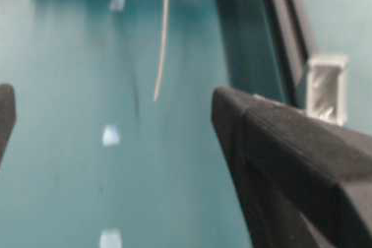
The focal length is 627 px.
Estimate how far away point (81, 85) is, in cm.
38.9
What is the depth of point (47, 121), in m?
0.367
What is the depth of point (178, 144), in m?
0.360
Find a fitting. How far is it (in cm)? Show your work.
Position in the image: (328, 88)
Edges: (306, 89), (347, 90)
Size in pixels = √((347 - 306)² + (90 - 89)²) = 41 px
Real size ≈ 2.1 cm
Depth = focal length × real size / size in pixels = 627 × 2.1 / 41 = 32.1 cm
